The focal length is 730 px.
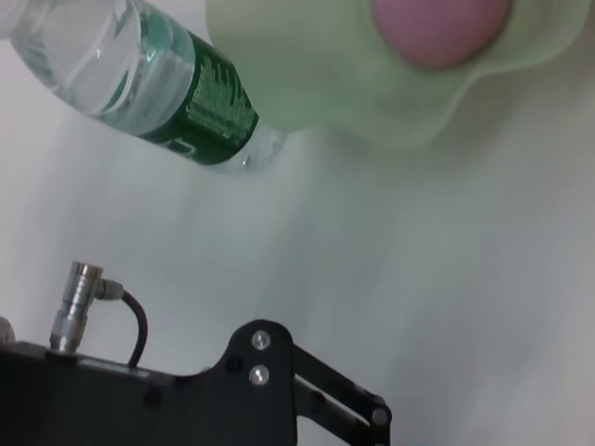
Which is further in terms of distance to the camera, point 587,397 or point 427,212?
point 427,212

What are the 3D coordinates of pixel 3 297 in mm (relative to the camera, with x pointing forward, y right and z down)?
(513, -200, 51)

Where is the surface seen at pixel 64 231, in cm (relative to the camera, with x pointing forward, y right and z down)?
(49.4, -15.4, 0.5)

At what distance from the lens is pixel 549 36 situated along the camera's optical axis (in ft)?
0.986

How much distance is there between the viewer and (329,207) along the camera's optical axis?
38.2 centimetres

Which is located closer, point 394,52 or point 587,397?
point 587,397

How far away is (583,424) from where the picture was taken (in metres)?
0.292

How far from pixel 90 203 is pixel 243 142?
5.94 inches

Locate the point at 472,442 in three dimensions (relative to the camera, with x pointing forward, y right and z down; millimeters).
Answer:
(315, 76, 95)

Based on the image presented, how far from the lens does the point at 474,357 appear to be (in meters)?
0.323

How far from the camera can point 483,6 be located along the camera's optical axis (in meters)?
0.320

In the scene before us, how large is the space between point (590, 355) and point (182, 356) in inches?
8.71

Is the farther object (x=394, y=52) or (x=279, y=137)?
(x=279, y=137)

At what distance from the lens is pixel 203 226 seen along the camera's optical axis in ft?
1.404

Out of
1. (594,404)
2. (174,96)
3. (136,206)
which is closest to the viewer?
(594,404)

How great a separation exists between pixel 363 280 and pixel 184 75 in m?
0.131

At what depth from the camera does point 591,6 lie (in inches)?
12.86

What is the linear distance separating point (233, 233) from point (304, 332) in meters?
0.076

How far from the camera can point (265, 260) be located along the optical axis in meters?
0.398

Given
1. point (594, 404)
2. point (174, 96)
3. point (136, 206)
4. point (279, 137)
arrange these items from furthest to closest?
point (136, 206) > point (279, 137) > point (174, 96) > point (594, 404)

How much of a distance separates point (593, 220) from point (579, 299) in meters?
0.034

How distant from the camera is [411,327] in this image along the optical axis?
1.123ft

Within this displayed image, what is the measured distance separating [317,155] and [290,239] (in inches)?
1.89
